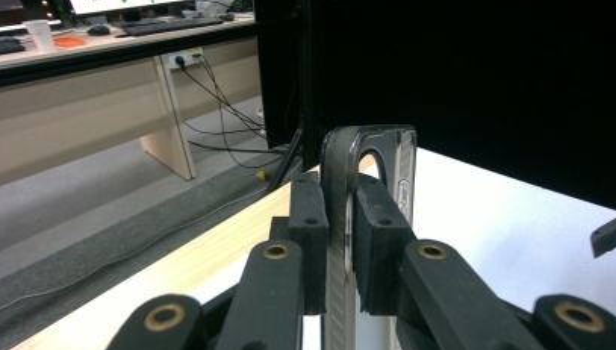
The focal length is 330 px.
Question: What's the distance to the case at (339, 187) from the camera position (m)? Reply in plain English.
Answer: It's about 0.10 meters away.

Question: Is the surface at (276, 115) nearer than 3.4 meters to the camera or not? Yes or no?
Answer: yes

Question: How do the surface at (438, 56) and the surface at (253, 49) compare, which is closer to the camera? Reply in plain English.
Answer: That would be the surface at (438, 56).

